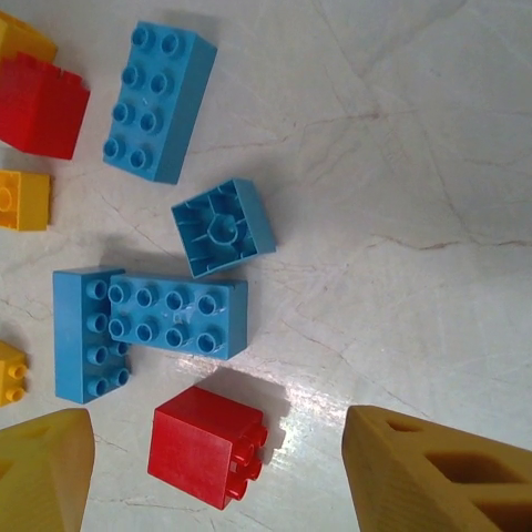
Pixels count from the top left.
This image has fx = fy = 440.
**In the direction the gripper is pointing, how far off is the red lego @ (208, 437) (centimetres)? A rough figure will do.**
6 centimetres forward.

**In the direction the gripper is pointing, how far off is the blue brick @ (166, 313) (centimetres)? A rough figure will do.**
10 centimetres forward.

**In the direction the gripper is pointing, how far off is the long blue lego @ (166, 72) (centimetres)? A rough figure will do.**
13 centimetres forward.

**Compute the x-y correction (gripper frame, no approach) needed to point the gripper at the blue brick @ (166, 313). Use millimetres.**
The gripper should go 21 millimetres left and 32 millimetres down.

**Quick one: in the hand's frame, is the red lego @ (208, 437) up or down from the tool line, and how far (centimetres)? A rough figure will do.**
The gripper's vertical error to the red lego @ (208, 437), expressed in its own frame, is 7 centimetres down.

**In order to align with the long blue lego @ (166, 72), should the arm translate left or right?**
Left, I think.

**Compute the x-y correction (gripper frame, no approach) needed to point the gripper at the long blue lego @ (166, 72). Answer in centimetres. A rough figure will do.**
Go 2 centimetres left and 7 centimetres up.

